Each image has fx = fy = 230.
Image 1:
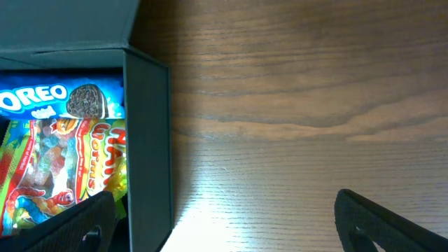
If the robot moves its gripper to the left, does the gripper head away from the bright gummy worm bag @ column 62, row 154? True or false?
False.
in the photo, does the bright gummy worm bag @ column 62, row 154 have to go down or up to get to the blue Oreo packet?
Up.
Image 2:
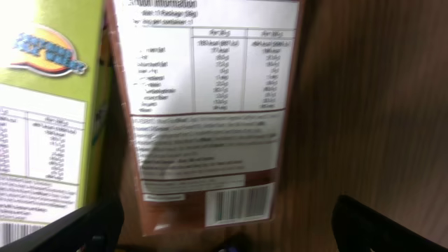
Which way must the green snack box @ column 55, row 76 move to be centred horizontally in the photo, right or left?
Right.
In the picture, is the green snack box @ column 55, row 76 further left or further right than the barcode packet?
Left.
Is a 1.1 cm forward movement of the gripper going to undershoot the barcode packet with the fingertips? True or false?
True.
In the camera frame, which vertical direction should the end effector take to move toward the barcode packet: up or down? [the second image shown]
Up.
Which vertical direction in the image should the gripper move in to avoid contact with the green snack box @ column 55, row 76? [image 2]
Down.
